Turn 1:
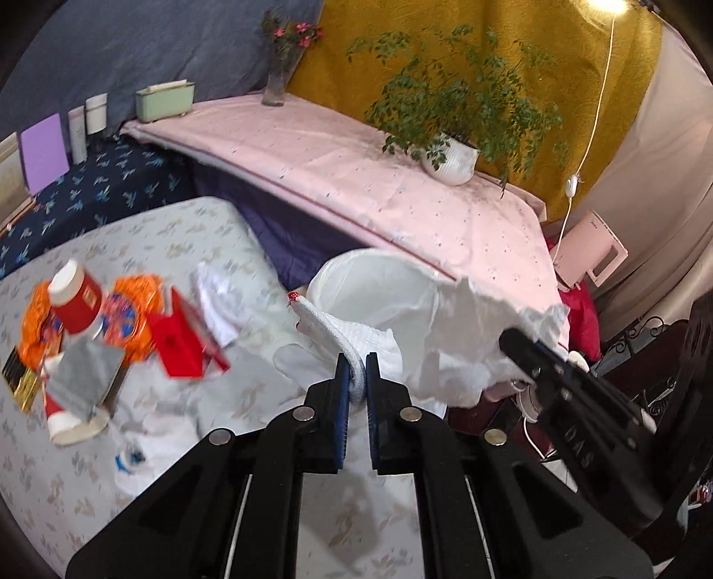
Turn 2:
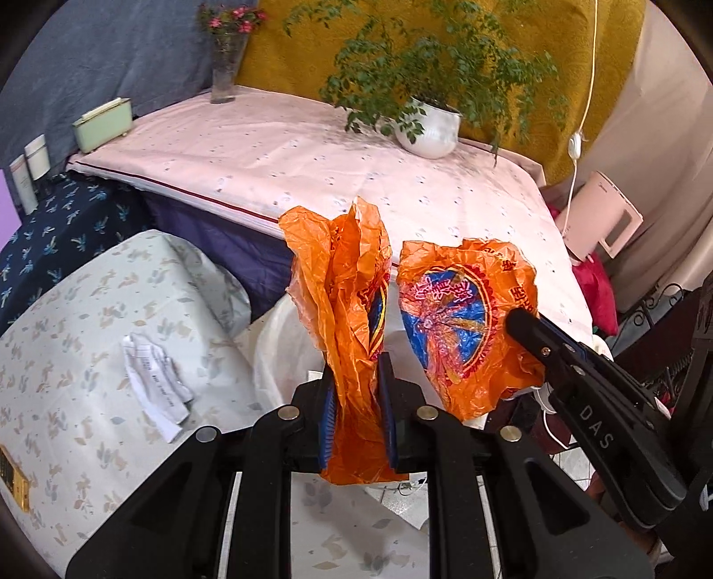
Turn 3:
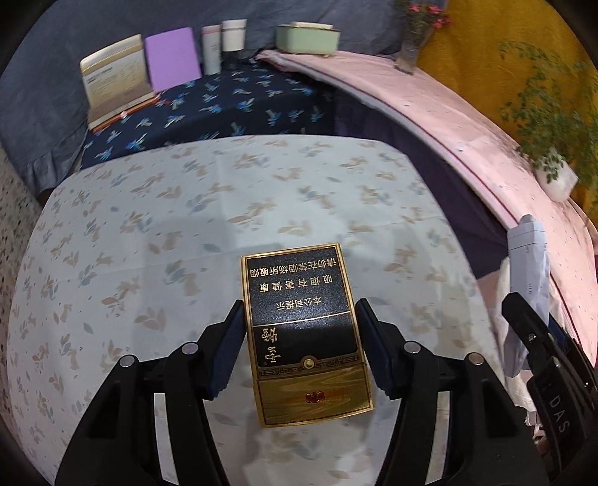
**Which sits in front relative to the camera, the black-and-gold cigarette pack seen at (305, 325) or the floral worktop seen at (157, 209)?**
The black-and-gold cigarette pack.

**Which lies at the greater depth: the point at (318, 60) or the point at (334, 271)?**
The point at (318, 60).

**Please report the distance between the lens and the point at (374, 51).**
Roughly 78 cm.

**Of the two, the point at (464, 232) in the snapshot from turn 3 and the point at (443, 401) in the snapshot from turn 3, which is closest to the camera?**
The point at (443, 401) in the snapshot from turn 3.

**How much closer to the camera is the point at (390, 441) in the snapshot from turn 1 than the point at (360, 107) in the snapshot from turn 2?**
42 cm.

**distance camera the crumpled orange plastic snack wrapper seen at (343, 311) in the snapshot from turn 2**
Roughly 10 cm.

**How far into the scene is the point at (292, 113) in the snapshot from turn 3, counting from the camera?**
Roughly 57 cm.

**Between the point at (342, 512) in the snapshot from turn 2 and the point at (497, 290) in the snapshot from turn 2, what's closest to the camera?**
The point at (497, 290) in the snapshot from turn 2.

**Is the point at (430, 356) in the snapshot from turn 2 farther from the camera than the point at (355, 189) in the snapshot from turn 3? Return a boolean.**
False

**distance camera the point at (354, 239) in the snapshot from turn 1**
Roughly 47 cm.

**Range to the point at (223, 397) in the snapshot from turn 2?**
Roughly 22 cm.

